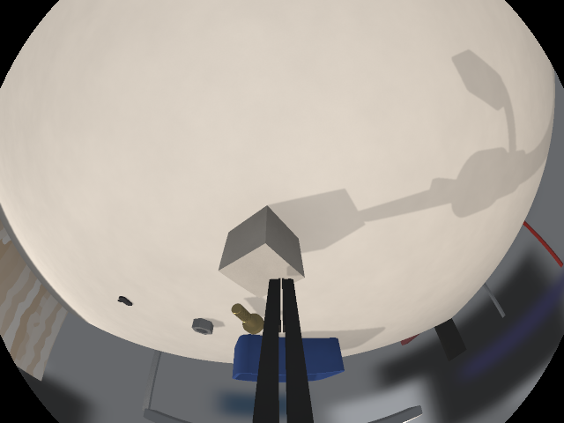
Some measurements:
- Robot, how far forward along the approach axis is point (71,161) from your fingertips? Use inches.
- approx. 1.7 in
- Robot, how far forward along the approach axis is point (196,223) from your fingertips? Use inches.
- approx. 2.0 in
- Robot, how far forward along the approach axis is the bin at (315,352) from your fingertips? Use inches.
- approx. 1.1 in
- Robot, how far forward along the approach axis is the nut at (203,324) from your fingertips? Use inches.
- approx. 1.7 in
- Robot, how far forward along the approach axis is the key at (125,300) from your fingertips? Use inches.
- approx. 1.8 in
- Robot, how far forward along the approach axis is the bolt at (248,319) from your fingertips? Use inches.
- approx. 1.4 in
